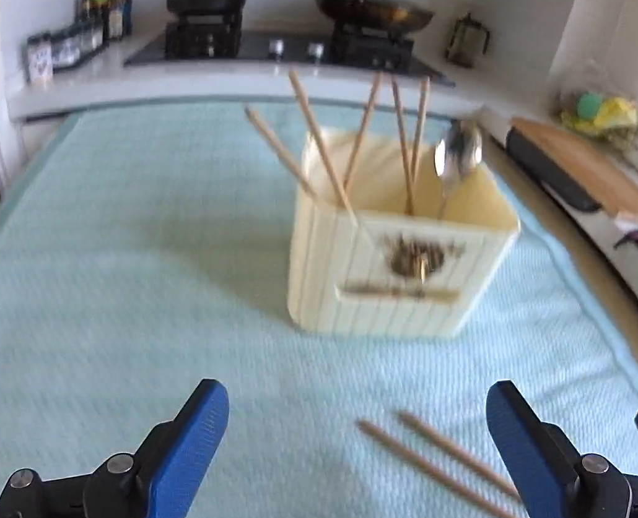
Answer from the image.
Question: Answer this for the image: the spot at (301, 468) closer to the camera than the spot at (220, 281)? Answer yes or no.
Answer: Yes.

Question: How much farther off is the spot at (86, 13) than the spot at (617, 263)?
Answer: 32.1 centimeters.

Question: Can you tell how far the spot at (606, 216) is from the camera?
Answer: 44.8 centimeters.

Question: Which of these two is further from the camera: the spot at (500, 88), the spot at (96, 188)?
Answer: The spot at (500, 88).

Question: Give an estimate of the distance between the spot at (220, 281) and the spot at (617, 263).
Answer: 52.1 centimeters.

